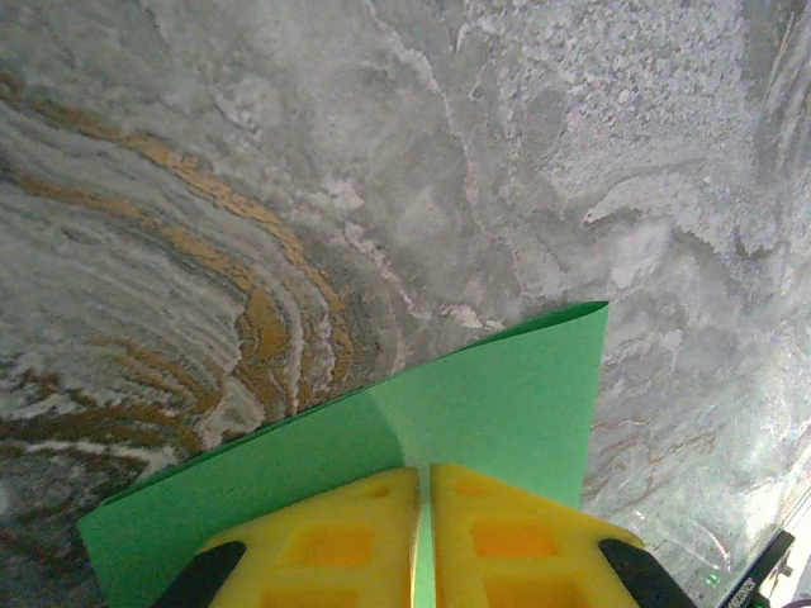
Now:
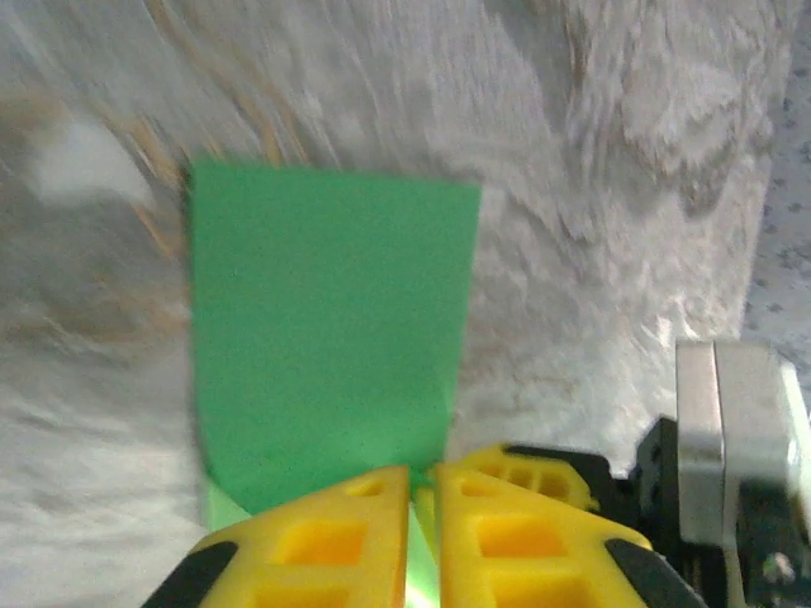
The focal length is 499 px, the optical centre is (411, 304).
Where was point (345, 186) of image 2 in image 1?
[411, 318]
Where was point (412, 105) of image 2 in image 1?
[531, 131]
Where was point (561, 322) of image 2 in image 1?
[716, 367]
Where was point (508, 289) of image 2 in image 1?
[656, 358]
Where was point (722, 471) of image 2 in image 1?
out of view
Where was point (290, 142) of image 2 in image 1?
[298, 281]
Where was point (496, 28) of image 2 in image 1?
out of view
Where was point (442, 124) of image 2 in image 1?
[582, 148]
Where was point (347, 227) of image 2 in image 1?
[418, 379]
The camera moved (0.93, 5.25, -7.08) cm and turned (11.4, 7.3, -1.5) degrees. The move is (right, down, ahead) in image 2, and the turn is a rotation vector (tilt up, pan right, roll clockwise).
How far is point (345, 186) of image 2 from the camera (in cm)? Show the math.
In image 1: (411, 318)
Lens distortion: small
Without the rotation = (411, 318) rotated by (-11.4, -7.3, 1.5) degrees = (344, 419)
Parallax in y = 419 - 186 = 233 px
Pixels from centre = 419 - 304 = 115 px
Depth = (focal length * move down - pixels from centre * move ahead) / parallax = (499 * 5.25 - 115 * (-7.08)) / 233 = (2619.75 - (-814.2)) / 233 = 3433.95 / 233 = 14.7 cm
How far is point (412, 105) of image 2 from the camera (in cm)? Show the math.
In image 1: (531, 131)
Lens distortion: small
Without the rotation = (531, 131) rotated by (-11.4, -7.3, 1.5) degrees = (464, 241)
Parallax in y = 241 - 105 = 136 px
Pixels from centre = 241 - 304 = -63 px
Depth = (focal length * move down - pixels from centre * move ahead) / parallax = (499 * 5.25 - (-63) * (-7.08)) / 136 = (2619.75 - 446.04) / 136 = 2173.71 / 136 = 16.0 cm
